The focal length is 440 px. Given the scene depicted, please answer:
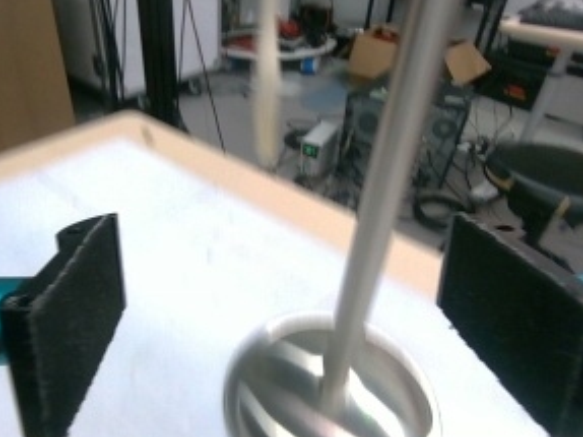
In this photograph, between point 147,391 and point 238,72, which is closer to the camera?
point 147,391

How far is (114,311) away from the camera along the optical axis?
90mm

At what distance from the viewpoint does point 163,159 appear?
0.564 metres

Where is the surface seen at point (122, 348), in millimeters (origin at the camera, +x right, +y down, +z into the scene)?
(-130, 101, 326)

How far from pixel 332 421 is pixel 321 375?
1.22 inches

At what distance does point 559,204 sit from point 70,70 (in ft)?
7.278

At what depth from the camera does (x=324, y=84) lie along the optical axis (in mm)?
2830

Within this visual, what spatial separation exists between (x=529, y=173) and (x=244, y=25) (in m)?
2.453

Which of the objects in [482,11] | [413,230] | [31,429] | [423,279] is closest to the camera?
[31,429]

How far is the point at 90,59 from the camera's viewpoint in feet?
6.793

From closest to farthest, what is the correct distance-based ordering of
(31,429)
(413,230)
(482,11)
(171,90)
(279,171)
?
1. (31,429)
2. (171,90)
3. (413,230)
4. (279,171)
5. (482,11)

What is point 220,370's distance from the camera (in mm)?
322

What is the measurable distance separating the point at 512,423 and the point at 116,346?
287 mm

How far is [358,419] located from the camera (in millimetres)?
293

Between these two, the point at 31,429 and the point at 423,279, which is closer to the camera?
the point at 31,429

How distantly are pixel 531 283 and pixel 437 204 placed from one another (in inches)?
71.97

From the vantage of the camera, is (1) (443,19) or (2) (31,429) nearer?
(2) (31,429)

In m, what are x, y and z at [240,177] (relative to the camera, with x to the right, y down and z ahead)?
(-0.066, -0.051, 0.558)

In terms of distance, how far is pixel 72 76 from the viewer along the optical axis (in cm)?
220.5

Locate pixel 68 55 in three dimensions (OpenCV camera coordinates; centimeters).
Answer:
(-114.6, -83.7, 214.0)

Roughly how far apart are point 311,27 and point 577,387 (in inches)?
134.56

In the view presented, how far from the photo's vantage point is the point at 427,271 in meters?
0.439

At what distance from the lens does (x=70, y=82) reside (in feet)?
7.352
